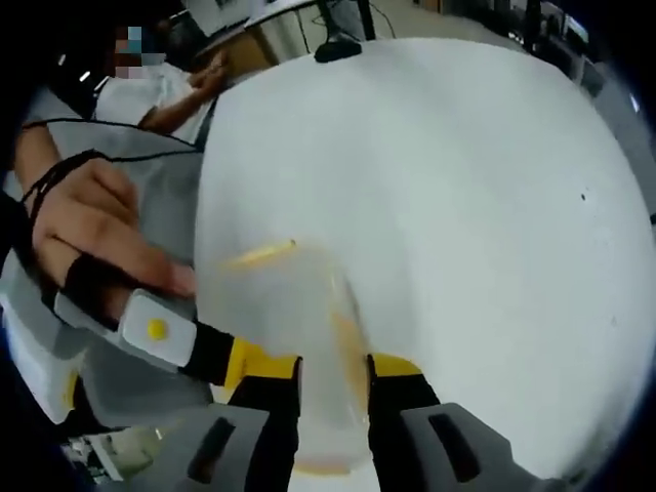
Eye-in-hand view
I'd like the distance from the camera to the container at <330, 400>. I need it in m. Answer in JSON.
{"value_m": 0.180}

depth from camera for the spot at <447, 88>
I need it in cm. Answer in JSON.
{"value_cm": 23.7}

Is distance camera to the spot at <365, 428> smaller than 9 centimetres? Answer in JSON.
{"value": false}

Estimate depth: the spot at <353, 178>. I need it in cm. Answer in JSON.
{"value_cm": 23.0}

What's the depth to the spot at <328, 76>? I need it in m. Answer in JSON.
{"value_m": 0.297}

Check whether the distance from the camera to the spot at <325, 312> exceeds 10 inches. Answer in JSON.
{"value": false}

